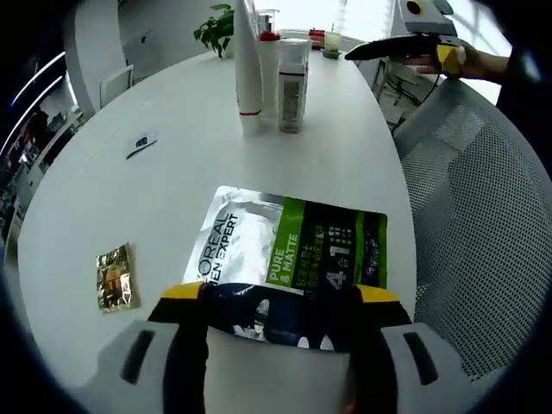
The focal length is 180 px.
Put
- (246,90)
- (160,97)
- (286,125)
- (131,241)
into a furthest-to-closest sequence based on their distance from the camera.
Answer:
(160,97) → (286,125) → (246,90) → (131,241)

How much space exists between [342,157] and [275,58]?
0.514 ft

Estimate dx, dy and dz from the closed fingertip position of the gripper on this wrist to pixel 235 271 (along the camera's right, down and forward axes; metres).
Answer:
(-0.030, -0.003, 0.001)

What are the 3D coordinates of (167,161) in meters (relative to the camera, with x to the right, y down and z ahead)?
(-0.143, -0.057, 0.197)

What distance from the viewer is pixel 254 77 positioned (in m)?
0.159

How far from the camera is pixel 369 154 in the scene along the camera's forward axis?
8.24 inches

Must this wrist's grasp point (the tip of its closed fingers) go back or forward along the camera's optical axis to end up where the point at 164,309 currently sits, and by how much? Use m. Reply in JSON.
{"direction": "back", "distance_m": 0.055}

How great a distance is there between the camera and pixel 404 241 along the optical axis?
0.141 metres

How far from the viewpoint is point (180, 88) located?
1.258 feet

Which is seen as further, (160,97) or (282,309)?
(160,97)

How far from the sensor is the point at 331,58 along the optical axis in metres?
0.682

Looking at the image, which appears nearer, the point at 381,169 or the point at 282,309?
the point at 282,309

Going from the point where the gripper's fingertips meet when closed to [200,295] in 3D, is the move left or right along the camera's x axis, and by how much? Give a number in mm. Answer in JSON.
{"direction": "left", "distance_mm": 42}

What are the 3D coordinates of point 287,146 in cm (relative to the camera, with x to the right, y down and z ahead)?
(1.0, -7.2, 21.1)

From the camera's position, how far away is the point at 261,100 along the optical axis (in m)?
0.192

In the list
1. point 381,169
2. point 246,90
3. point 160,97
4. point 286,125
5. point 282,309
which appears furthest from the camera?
point 160,97

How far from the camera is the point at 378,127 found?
25.7 centimetres

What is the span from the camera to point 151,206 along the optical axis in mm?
159

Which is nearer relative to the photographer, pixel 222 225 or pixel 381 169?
pixel 222 225

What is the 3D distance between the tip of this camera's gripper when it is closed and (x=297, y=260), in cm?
1.9

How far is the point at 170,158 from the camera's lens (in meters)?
0.200

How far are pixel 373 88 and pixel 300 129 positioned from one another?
7.541ft

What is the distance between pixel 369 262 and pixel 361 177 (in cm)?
9.7

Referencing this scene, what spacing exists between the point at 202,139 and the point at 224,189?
0.104m

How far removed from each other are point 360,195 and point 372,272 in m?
0.079

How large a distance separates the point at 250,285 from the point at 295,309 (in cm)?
3.6

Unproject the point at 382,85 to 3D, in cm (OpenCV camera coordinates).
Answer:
(116.8, -136.5, 148.2)
